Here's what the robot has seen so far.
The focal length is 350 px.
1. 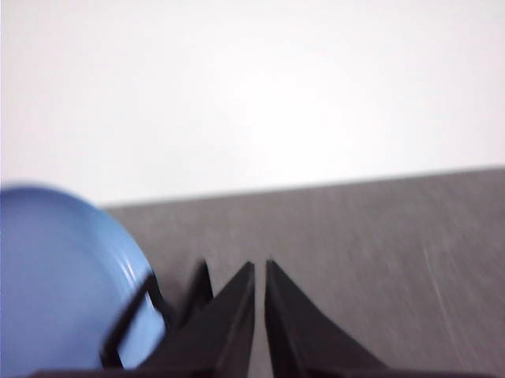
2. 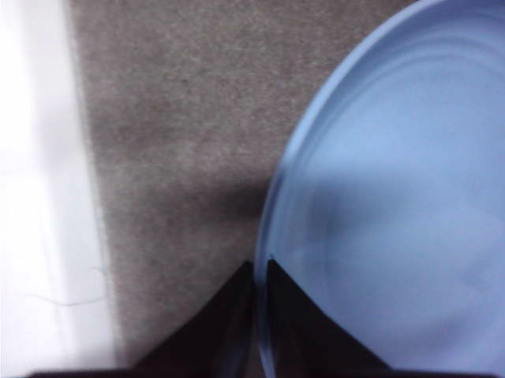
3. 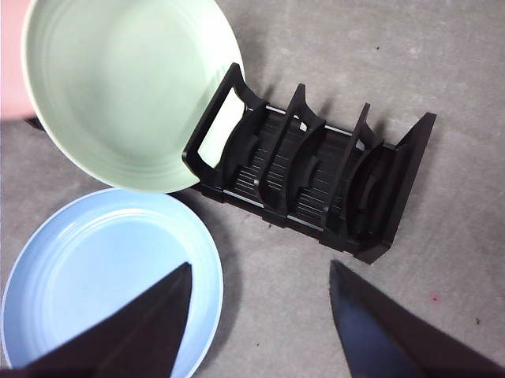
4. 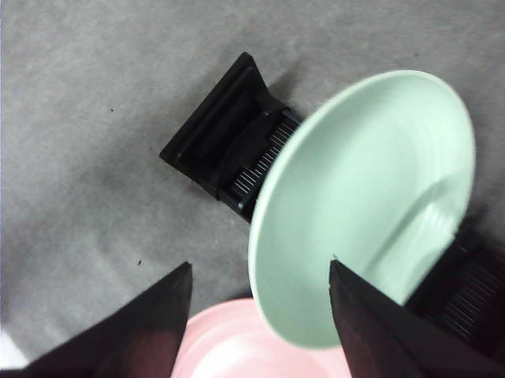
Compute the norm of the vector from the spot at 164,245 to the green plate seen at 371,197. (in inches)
8.4 in
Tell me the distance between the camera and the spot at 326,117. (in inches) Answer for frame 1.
26.5 in
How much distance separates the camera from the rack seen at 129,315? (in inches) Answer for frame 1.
11.5 in
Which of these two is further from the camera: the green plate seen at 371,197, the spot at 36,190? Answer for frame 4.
The spot at 36,190
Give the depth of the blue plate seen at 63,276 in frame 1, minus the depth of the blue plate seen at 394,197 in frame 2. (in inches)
6.6 in
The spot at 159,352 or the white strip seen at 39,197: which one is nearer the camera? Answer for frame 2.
The spot at 159,352
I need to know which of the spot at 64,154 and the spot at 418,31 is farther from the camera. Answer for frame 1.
The spot at 64,154
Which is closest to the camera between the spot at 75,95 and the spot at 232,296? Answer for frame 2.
The spot at 232,296
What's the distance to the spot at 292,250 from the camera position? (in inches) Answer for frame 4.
9.4 in
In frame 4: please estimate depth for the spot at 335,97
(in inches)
7.2 in
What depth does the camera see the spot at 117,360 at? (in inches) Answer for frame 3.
2.8 in
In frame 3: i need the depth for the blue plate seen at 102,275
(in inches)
13.5 in
